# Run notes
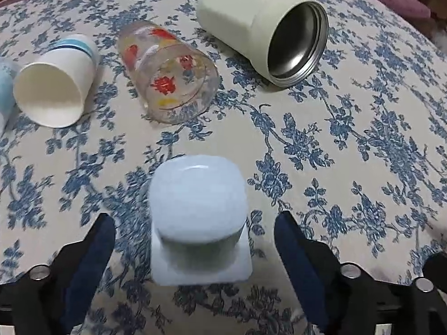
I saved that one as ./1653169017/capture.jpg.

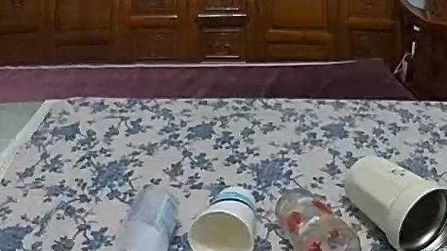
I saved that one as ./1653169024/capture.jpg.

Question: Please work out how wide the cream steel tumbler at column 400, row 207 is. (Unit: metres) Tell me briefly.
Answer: Maybe 0.081 m.

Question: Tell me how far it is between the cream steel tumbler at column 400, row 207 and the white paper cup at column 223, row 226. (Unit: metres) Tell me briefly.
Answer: 0.194 m or so.

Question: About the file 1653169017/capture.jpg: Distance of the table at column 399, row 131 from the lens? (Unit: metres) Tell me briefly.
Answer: Its depth is about 0.228 m.

